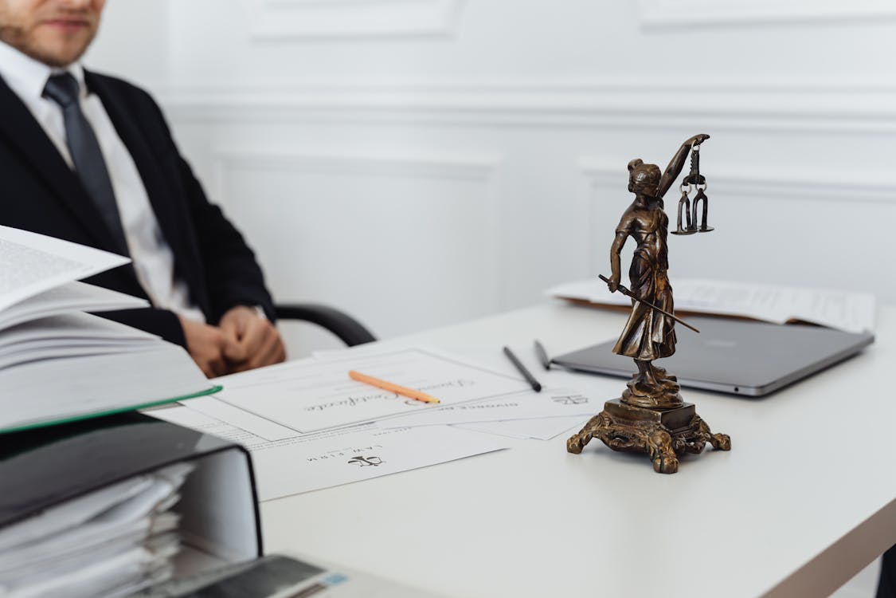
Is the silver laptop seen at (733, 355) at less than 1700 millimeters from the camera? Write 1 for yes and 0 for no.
1
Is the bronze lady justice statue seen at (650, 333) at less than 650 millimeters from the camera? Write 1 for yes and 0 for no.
0
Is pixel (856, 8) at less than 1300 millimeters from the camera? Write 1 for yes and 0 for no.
0
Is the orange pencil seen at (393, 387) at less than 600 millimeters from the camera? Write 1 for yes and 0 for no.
0
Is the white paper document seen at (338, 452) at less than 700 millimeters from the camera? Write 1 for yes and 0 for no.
0
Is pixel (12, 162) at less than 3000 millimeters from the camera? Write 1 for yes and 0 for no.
1
